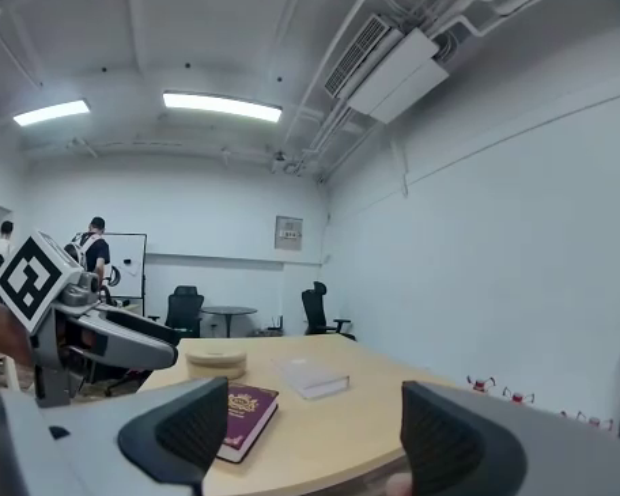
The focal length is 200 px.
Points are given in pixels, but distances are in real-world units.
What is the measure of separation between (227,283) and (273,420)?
285.2 cm

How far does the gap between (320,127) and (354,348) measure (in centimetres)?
273.4

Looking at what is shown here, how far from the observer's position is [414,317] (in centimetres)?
166.1

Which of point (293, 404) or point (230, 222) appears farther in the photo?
point (230, 222)

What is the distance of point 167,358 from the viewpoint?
13.9 centimetres

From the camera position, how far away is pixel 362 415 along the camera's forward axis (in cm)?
39.5

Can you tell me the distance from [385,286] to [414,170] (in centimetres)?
121.4

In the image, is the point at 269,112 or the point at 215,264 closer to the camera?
the point at 269,112

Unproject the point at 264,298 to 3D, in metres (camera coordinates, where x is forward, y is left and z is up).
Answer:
(3.112, 0.720, -0.779)

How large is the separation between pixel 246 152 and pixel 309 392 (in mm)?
3197

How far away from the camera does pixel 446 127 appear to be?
1.57 meters

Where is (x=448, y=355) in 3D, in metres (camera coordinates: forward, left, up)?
(1.266, -1.077, -0.789)

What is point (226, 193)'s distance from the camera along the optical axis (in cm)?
312.6

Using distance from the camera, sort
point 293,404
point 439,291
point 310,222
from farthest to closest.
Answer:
point 310,222, point 439,291, point 293,404

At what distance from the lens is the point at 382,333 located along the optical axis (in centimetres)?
198.2

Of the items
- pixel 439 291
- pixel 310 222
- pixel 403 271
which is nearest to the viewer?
pixel 439 291

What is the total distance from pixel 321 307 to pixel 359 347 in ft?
5.34

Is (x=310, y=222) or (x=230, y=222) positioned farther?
(x=310, y=222)

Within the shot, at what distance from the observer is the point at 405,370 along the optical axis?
26.59 inches

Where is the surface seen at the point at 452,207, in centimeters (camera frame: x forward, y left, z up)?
(147.5, -112.7, 36.0)

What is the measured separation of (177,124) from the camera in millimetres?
2517

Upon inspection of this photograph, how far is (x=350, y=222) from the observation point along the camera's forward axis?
290.7cm

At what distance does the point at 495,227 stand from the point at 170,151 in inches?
160.47
